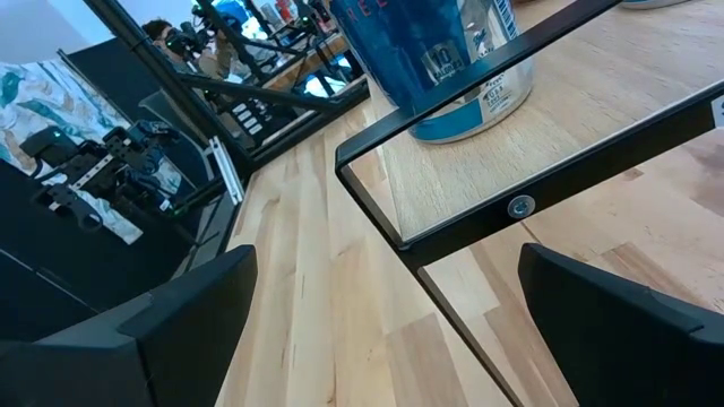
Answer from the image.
The z-distance from the camera to the point at (x=317, y=182) is 57 cm.
The camera's distance to the point at (x=462, y=17) comes out to 21 cm.
Weighing the point at (x=678, y=253) against the point at (x=483, y=211) for camera distance, the nearer is the point at (x=483, y=211).
